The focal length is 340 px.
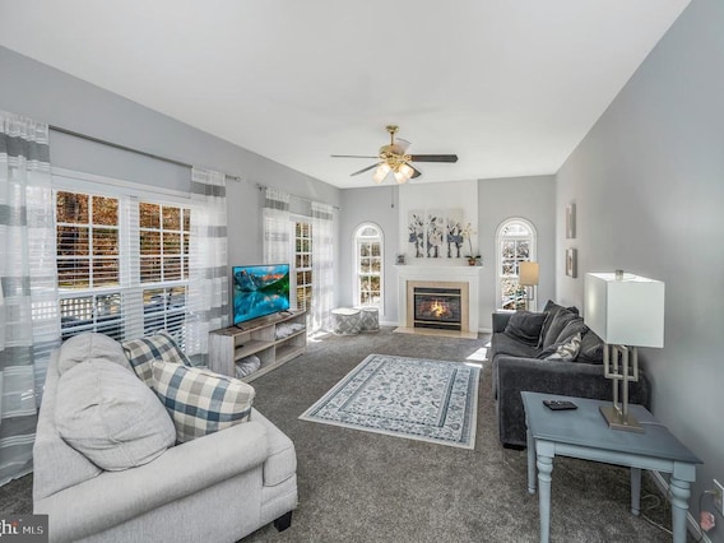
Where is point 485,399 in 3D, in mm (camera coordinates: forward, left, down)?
(3361, -1237, 1285)

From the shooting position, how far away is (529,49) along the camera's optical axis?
7.32ft

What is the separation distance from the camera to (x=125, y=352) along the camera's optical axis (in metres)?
2.39

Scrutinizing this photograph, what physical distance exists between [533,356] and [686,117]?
2.34m

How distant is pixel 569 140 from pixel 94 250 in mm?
5111

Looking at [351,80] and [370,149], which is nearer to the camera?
[351,80]

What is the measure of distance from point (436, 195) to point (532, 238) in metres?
1.90

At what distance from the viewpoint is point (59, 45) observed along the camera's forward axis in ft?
7.53

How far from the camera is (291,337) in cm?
476

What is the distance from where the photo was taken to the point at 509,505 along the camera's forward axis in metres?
1.97

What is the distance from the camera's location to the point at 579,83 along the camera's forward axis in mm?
2691

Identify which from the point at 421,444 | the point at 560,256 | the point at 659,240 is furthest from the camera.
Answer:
the point at 560,256

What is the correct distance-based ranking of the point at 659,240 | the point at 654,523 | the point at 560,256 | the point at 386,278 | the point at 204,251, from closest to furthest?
the point at 654,523
the point at 659,240
the point at 204,251
the point at 560,256
the point at 386,278

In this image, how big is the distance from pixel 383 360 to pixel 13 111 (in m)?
4.21

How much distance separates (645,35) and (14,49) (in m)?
4.15

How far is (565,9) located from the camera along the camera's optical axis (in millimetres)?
1866

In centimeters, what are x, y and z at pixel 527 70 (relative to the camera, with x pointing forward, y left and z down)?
(250, -124, -150)

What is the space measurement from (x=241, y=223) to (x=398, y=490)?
11.6 ft

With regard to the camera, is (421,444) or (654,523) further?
(421,444)

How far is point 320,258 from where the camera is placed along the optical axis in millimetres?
6172

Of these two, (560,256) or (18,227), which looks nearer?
(18,227)

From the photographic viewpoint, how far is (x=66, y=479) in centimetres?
134

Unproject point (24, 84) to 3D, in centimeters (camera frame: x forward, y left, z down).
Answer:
(244, 239, -132)
